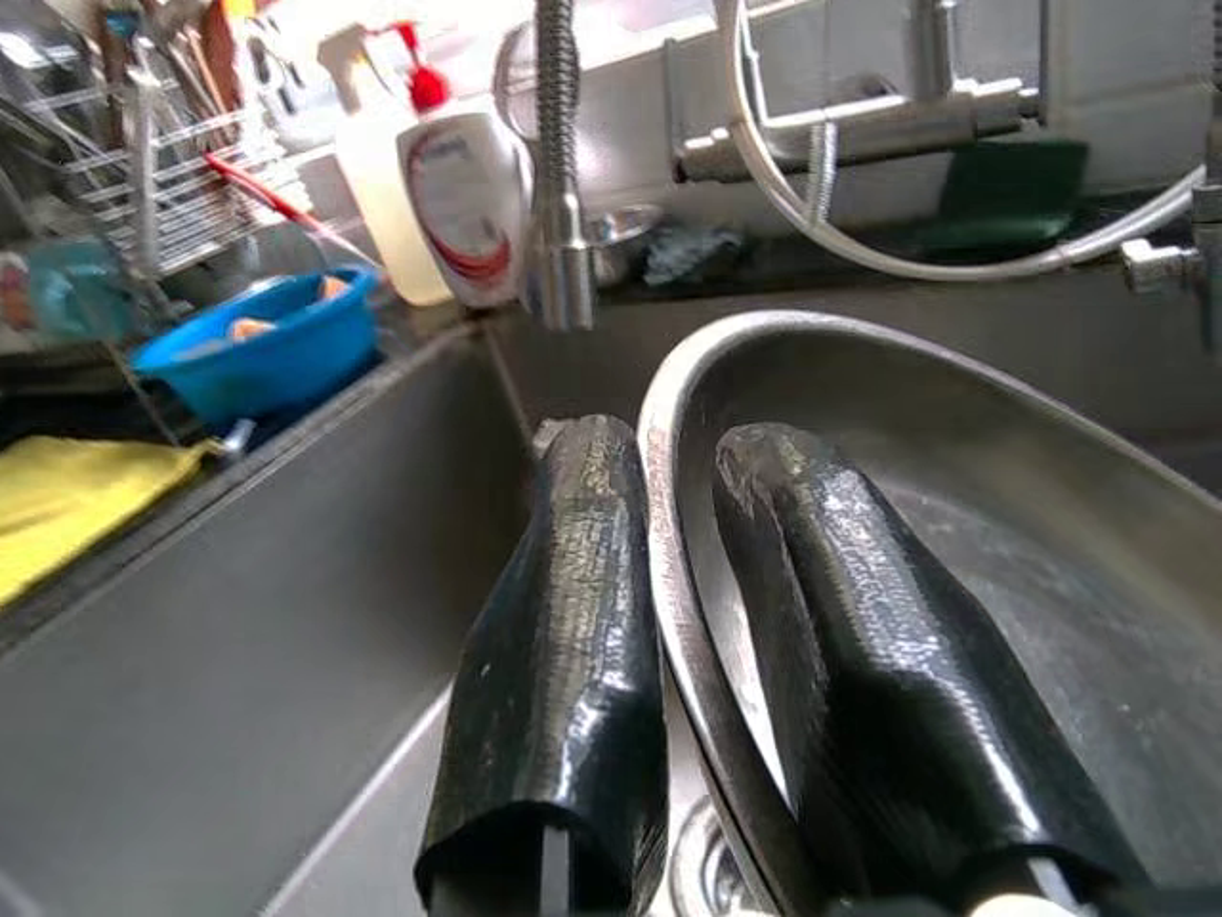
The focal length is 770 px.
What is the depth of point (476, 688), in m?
0.062
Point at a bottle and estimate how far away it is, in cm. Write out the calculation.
Location: (468, 176)
Edges: (437, 73), (508, 301)
Size in the image = √((508 − 437)² + (301 − 73)²) = 239 px
Real size ≈ 15.8 cm
Distance = focal length × real size / size in the image = 770 × 15.8 / 239 = 50.9 cm
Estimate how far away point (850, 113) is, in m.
0.377
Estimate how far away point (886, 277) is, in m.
0.394
